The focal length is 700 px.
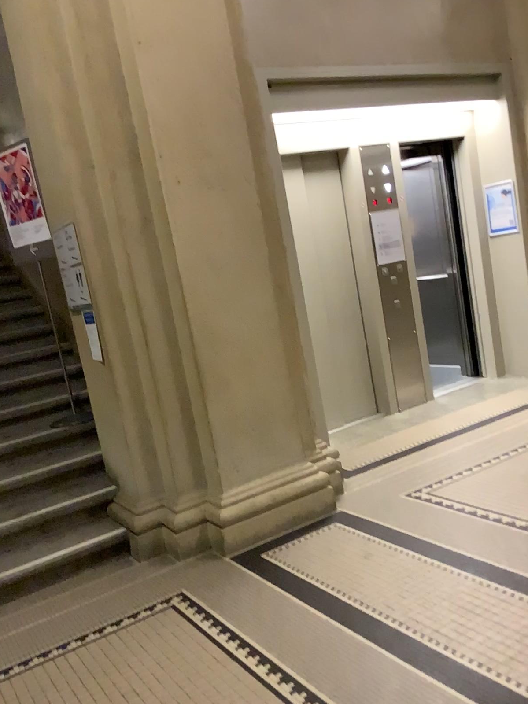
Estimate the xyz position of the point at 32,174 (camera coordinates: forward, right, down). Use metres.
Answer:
(4.22, -1.38, -1.06)

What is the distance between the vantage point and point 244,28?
4.01 meters

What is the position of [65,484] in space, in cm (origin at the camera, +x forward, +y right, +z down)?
(424, -120, 80)

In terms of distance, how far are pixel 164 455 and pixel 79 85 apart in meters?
1.95

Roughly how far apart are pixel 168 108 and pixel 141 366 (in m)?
1.30

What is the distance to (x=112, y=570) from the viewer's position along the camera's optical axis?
11.9 feet

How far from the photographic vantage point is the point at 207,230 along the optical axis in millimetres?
3615

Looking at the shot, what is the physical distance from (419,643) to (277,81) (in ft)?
12.3

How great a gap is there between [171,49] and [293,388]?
187 cm

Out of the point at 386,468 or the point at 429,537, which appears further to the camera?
the point at 386,468

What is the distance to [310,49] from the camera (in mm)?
4955

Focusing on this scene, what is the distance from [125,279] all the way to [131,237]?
22 centimetres

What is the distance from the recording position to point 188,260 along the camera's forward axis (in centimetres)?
356

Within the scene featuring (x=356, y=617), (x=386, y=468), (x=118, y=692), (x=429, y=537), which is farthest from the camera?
(x=386, y=468)

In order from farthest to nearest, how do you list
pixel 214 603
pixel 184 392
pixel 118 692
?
1. pixel 184 392
2. pixel 214 603
3. pixel 118 692

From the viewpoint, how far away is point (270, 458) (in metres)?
3.86

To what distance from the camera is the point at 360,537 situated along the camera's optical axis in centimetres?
346

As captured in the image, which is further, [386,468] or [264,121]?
[386,468]

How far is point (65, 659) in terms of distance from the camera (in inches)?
110

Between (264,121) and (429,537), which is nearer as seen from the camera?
(429,537)

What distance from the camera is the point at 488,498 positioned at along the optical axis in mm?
3638

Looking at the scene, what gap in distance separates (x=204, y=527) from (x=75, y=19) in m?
2.62

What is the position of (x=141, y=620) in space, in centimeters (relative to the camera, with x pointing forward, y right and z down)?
(302, -53, 116)
